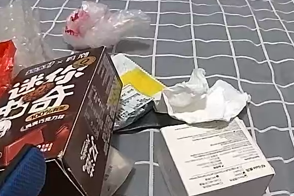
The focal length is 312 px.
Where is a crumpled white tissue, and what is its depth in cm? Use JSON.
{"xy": [202, 97], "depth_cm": 26.3}
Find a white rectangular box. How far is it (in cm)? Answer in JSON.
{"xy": [217, 168], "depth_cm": 21.4}
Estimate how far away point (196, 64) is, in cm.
36.6
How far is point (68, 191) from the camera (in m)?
0.15
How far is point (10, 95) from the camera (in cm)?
22.8
